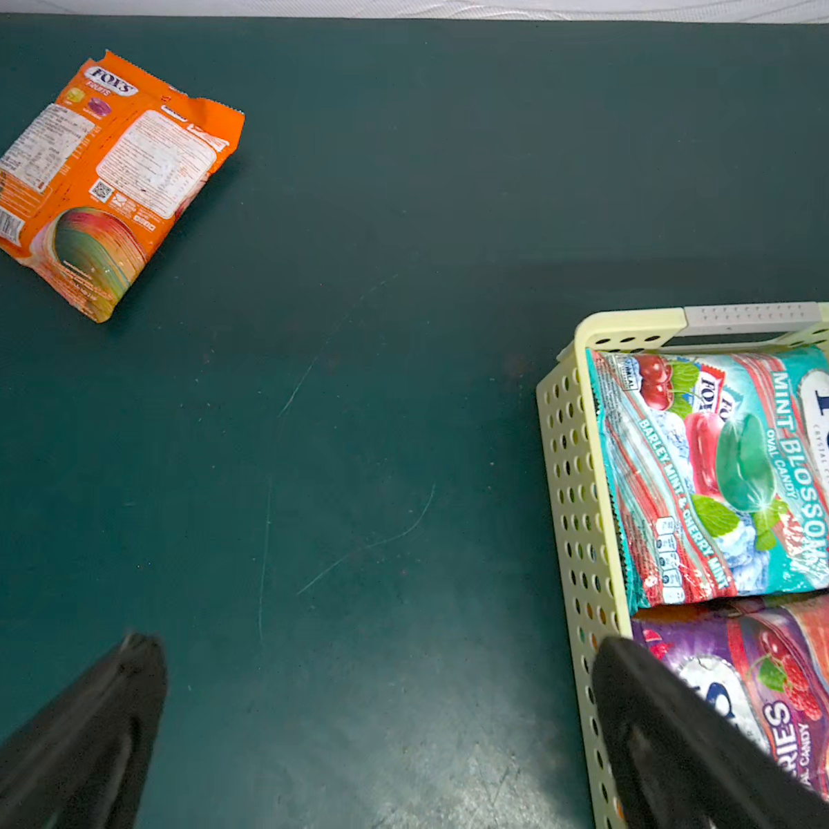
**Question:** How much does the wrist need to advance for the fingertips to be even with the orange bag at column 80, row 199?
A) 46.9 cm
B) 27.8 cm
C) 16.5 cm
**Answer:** B) 27.8 cm

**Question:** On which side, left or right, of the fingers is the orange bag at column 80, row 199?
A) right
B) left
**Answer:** B) left

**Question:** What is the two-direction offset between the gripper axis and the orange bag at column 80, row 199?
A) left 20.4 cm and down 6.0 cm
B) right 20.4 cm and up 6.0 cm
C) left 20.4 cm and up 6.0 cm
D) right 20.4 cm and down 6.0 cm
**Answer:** C) left 20.4 cm and up 6.0 cm

